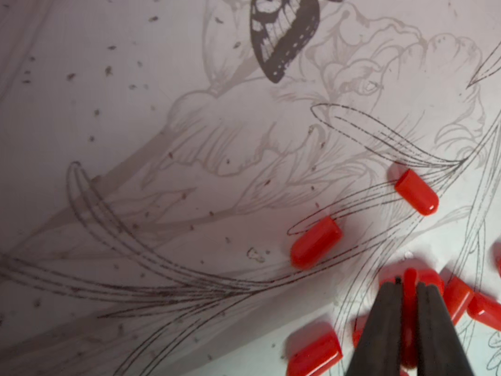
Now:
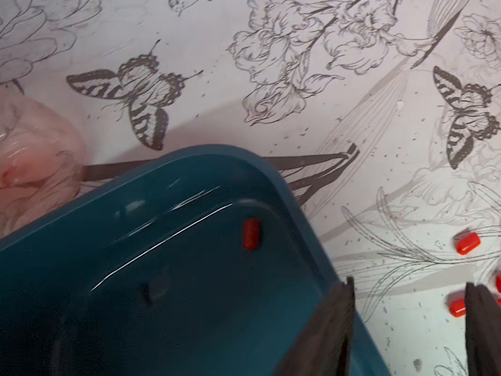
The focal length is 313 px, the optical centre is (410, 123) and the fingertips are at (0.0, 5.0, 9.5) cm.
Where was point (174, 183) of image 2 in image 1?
out of view
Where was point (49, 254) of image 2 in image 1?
out of view
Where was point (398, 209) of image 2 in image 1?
[140, 205]
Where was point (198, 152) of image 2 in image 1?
out of view
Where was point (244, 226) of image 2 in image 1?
out of view
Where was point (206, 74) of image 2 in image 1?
out of view
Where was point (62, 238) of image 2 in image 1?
out of view
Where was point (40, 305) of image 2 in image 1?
out of view
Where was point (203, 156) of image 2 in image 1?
out of view
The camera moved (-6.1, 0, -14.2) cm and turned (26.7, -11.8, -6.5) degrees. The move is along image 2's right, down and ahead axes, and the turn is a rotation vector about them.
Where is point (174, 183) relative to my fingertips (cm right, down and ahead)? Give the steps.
Same point in image 1: out of view, so can't triangulate
Estimated depth ~ 18.1 cm
Right of the camera ~ -13.6 cm
Down from the camera ~ 3.3 cm
From the fingertips = (right, down, depth) - fingertips = (-13.6, 3.3, 18.1) - (0.0, 5.0, 9.5) = (-13.6, -1.7, 8.6) cm
Between the fingers? no
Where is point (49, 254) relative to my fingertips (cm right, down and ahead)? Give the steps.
Same point in image 1: out of view, so can't triangulate
Estimated depth ~ 16.0 cm
Right of the camera ~ -18.6 cm
Down from the camera ~ 6.3 cm
From the fingertips = (right, down, depth) - fingertips = (-18.6, 6.3, 16.0) - (0.0, 5.0, 9.5) = (-18.6, 1.3, 6.5) cm
Between the fingers? no
